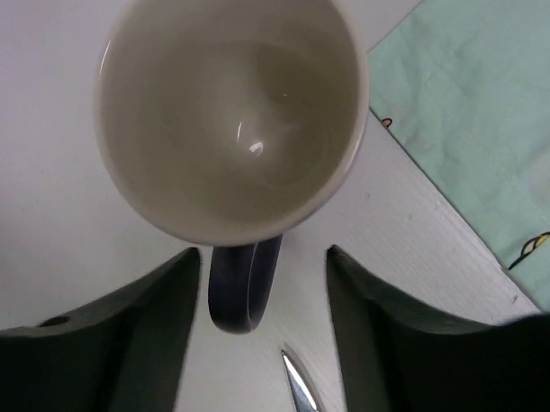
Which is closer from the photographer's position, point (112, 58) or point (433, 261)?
point (112, 58)

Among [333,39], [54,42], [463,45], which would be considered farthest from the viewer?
[54,42]

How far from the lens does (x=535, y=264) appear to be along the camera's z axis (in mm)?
174

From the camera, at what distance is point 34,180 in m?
0.230

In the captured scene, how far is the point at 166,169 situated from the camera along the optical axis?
11.7 centimetres

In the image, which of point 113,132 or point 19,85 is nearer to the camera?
point 113,132

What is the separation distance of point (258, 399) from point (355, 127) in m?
0.178

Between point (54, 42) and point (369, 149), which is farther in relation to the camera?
point (54, 42)

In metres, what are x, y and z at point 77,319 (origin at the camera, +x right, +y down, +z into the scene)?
(-0.043, 0.025, 0.076)

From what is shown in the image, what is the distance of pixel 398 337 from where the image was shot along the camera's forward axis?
61mm

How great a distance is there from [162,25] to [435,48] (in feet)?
0.456

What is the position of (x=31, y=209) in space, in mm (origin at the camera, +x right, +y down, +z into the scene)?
(-160, 2, 231)

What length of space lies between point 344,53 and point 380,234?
0.370ft

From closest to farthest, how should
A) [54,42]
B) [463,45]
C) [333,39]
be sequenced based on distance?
[333,39] → [463,45] → [54,42]

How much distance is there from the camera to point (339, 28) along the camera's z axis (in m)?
0.095

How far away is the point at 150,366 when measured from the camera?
0.089 metres

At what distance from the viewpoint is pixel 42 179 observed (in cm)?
22.9

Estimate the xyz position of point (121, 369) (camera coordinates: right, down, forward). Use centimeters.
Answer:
(-3.2, 3.4, 7.3)

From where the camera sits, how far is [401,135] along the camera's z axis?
7.28 inches

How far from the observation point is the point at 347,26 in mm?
92

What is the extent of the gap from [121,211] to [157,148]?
0.386ft

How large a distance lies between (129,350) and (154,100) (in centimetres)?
7.8
